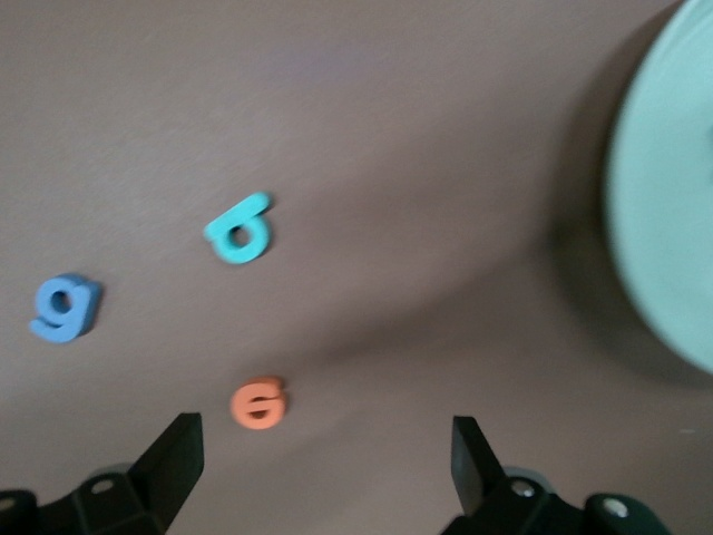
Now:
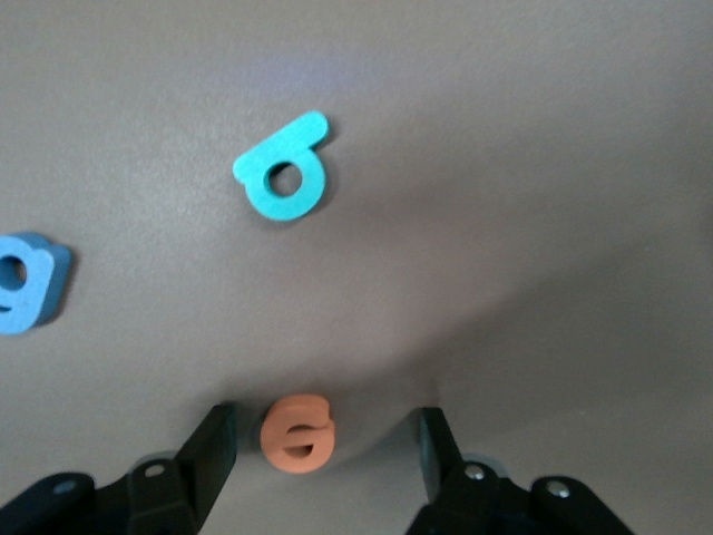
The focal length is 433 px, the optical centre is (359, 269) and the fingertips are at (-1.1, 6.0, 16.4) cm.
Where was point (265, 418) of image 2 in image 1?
[235, 393]
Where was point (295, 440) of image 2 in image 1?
[256, 407]
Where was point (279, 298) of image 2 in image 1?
[240, 312]
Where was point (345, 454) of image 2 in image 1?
[296, 412]
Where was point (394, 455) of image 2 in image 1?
[329, 412]
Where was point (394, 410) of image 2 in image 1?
[326, 380]
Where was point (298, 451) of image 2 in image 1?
[259, 414]
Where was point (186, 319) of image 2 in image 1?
[179, 328]
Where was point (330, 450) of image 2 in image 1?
[282, 412]
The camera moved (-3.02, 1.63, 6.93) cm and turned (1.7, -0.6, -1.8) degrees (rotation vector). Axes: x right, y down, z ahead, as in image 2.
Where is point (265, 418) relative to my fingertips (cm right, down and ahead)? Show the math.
Match in image 1: (235, 393)
Lens distortion: small
Without the rotation = (235, 393) rotated by (-1.7, 0.6, 1.8) degrees = (235, 403)
Disparity in x = 235 - 265 = -30 px
Pixels from centre = 235 - 359 = -124 px
Depth = (focal length · move right - pixels from centre · move ahead) / disparity = (433 · (-3.02) - (-124) · 6.93) / (-30) = (-1307.66 - (-859.32)) / (-30) = -448.34 / (-30) = 14.9 cm
Right of the camera = (x - centre x) · depth / focal length = (265 - 359) · 14.9 / 433 = -3.2 cm
Down from the camera = (y - centre y) · depth / focal length = (418 - 269) · 14.9 / 433 = 5.1 cm
From the fingertips = (right, down, depth) - fingertips = (-3.2, 5.1, 14.9) - (-1.1, 6.0, 16.4) = (-2.1, -0.9, -1.5) cm
Between the fingers? maybe
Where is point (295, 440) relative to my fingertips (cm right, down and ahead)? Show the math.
Match in image 1: (256, 407)
Lens distortion: small
Without the rotation = (256, 407) rotated by (-1.7, 0.6, 1.8) degrees = (255, 418)
Disparity in x = 255 - 295 = -40 px
Pixels from centre = 255 - 359 = -104 px
Depth = (focal length · move right - pixels from centre · move ahead) / disparity = (433 · (-3.02) - (-104) · 6.93) / (-40) = (-1307.66 - (-720.72)) / (-40) = -586.94 / (-40) = 14.7 cm
Right of the camera = (x - centre x) · depth / focal length = (295 - 359) · 14.7 / 433 = -2.2 cm
Down from the camera = (y - centre y) · depth / focal length = (440 - 269) · 14.7 / 433 = 5.8 cm
From the fingertips = (right, down, depth) - fingertips = (-2.2, 5.8, 14.7) - (-1.1, 6.0, 16.4) = (-1.1, -0.2, -1.7) cm
Between the fingers? yes
